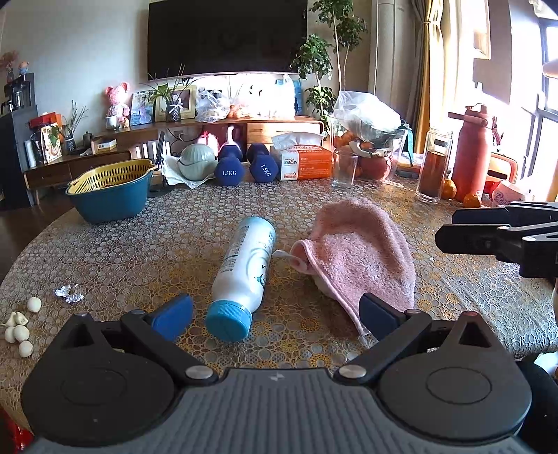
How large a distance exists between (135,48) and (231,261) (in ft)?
7.076

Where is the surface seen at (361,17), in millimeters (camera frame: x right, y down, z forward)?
(615, -1553, 1331)

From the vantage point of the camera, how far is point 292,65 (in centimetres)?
158.5

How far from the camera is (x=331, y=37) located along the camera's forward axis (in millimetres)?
1476

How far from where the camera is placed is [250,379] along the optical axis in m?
0.057

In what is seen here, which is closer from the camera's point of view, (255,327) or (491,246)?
(491,246)

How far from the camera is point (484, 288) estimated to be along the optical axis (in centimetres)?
28.2

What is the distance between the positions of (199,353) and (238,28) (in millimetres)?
2016

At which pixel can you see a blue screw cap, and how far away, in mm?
[229, 321], 206 mm

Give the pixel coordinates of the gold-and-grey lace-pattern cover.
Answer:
[140, 244]

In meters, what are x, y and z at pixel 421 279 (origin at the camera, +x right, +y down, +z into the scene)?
(0.194, 0.063, 0.307)

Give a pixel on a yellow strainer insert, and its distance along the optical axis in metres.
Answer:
(114, 175), 0.487 metres

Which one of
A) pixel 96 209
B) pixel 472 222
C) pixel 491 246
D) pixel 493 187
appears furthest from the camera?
pixel 493 187

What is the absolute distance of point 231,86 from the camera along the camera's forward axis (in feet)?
5.613

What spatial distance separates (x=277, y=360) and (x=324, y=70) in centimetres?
188.1

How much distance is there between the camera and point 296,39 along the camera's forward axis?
151.1 centimetres

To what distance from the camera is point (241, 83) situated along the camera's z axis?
1710 mm

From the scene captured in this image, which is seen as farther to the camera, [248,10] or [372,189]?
[248,10]

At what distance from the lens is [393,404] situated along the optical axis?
4.3cm

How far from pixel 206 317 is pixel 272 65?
1899 millimetres
